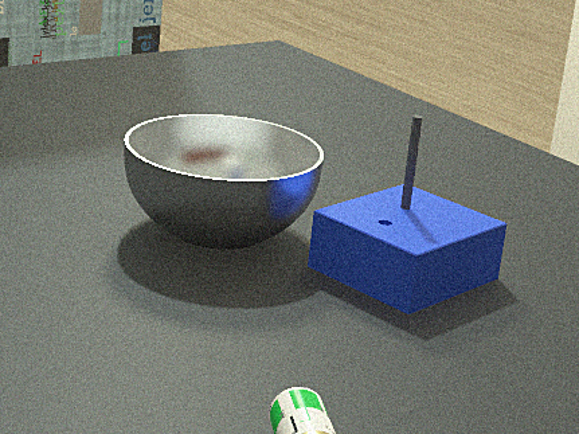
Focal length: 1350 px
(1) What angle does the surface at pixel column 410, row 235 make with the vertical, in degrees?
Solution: 90°.
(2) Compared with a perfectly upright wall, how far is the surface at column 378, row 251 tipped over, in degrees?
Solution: 0°.
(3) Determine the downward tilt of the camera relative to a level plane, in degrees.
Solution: 22°.
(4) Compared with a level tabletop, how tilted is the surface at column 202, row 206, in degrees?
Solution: 79°.
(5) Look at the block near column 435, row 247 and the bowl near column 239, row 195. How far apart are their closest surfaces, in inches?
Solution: 0.3 inches.
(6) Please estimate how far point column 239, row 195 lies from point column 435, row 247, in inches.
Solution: 3.2 inches.
